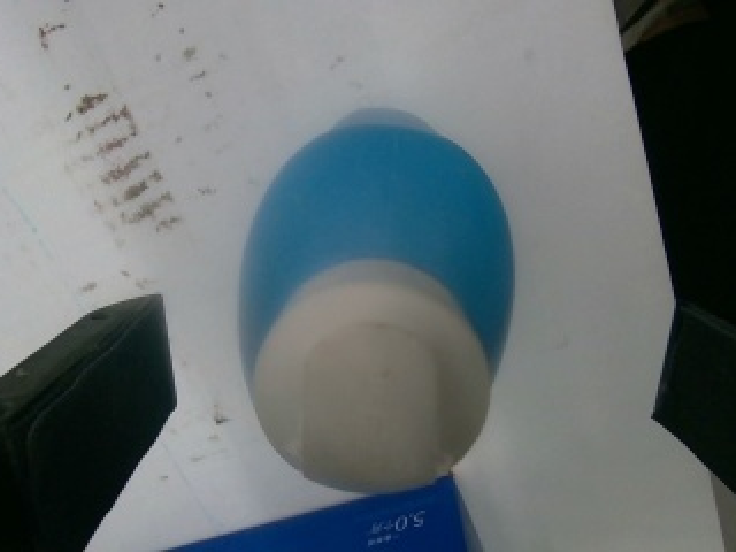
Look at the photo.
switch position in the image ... No switch visible
the white cap @ [373, 399] distance from viewpoint ... 0.058 meters
